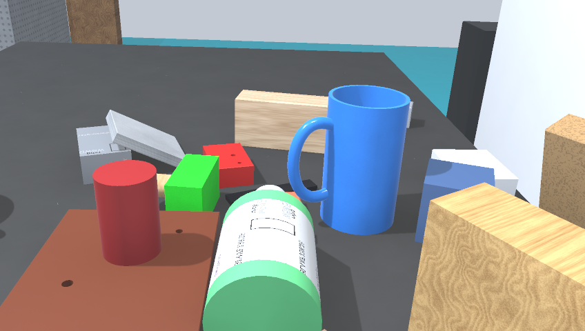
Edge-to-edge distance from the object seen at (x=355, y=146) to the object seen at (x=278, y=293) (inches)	0.6
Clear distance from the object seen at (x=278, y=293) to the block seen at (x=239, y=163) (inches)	3.7
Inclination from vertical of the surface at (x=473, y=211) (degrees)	90
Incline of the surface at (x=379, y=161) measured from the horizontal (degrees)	90
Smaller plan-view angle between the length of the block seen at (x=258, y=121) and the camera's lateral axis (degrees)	8
